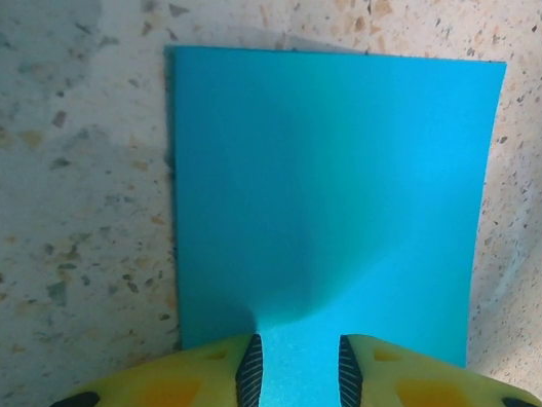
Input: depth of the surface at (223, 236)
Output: 7.7 centimetres
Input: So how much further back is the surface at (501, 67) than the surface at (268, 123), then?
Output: 3.4 centimetres
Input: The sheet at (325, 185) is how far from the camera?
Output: 8.6 centimetres
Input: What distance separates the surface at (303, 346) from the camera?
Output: 10.3 centimetres
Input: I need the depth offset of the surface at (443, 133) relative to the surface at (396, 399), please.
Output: 4.0 centimetres
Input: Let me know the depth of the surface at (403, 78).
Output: 8.7 centimetres
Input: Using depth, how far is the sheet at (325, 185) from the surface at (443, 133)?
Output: 3.9 centimetres
